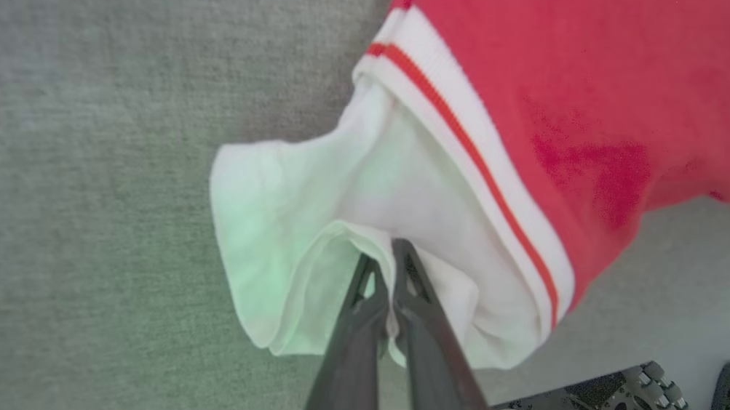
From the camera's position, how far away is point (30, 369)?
100 mm

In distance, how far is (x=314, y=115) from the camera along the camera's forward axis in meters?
0.103

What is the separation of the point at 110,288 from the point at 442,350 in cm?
9.1

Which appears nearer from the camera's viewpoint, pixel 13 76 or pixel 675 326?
pixel 13 76

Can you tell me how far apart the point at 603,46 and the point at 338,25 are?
8.8cm

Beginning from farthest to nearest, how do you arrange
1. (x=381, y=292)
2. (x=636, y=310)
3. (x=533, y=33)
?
(x=636, y=310) > (x=533, y=33) > (x=381, y=292)

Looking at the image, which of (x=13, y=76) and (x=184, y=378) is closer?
(x=13, y=76)

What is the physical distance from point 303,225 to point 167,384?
0.225 feet

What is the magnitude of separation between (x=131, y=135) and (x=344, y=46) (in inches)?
2.36

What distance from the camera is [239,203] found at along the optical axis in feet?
0.299

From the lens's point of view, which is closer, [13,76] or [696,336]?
[13,76]

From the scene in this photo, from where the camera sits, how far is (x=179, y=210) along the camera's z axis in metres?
0.100

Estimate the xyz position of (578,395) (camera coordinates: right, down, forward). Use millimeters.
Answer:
(284, 255, 435)

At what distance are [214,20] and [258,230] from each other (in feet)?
0.177

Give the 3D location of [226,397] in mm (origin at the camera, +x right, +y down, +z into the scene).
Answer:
(-46, 64, 118)

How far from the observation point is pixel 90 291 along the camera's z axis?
0.099 meters

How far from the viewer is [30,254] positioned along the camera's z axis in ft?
0.308

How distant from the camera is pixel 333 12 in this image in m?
0.099

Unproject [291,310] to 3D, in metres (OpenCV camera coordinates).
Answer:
(-0.022, 0.031, 0.106)

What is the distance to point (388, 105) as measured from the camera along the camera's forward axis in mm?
91

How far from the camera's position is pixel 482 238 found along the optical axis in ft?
0.344

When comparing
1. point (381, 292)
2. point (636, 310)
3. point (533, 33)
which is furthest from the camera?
point (636, 310)

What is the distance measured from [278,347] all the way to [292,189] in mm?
52
